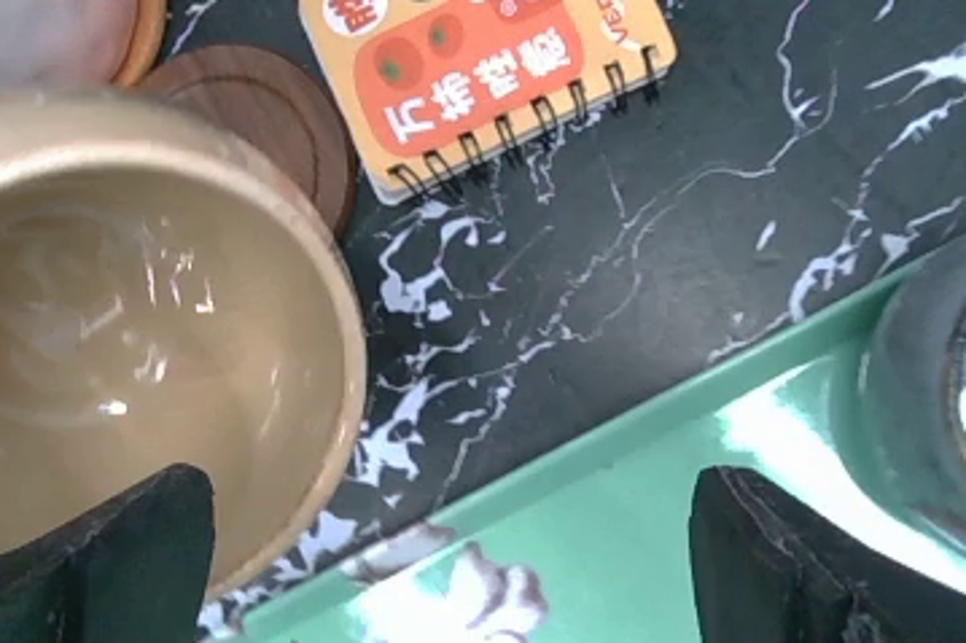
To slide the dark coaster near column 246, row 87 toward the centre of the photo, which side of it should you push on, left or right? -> left
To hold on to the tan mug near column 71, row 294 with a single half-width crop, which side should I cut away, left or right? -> right
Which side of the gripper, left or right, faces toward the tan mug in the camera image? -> left
